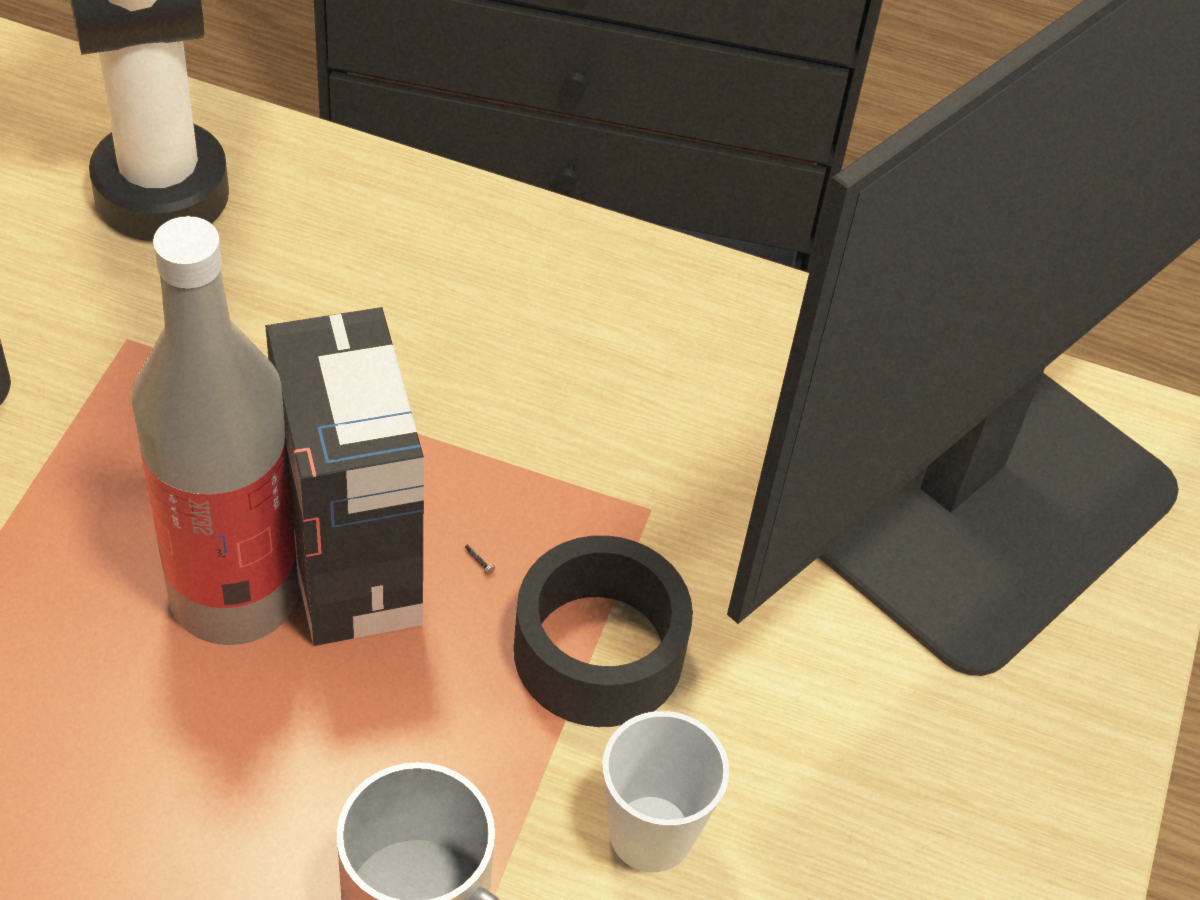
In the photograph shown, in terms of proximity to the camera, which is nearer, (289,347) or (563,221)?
(289,347)

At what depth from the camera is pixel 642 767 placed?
1.062 metres

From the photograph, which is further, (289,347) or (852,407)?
(289,347)

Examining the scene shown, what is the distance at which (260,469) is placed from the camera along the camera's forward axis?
101.1cm

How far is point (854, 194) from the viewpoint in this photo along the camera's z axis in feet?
2.481

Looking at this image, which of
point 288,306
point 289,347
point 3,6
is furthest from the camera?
point 3,6

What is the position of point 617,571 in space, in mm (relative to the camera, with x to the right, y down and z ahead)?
(10, 71, 1141)

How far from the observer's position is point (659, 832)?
1.004m

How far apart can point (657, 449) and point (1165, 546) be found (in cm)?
32.4

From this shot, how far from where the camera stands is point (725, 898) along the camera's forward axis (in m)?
1.056

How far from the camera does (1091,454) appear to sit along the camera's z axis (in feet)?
4.095

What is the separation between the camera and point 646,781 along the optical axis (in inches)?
42.25

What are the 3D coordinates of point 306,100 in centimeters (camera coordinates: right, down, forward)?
(-39.9, -47.5, 264.5)

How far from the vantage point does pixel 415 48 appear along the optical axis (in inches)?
86.30

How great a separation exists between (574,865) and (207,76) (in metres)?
1.835

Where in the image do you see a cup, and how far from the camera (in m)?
(661, 785), 1.076 m

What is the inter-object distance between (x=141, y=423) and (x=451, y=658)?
24.7 cm

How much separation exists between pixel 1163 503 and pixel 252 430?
58.6cm
